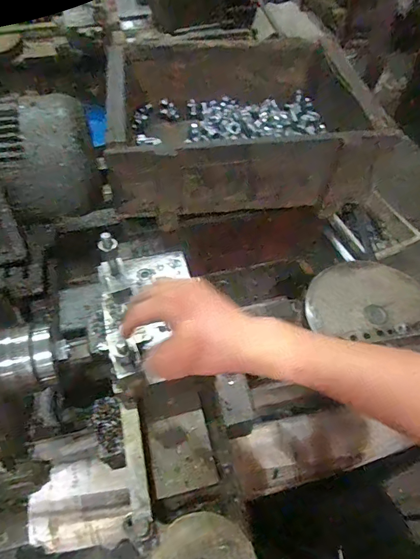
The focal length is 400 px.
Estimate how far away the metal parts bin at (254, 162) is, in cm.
66.1
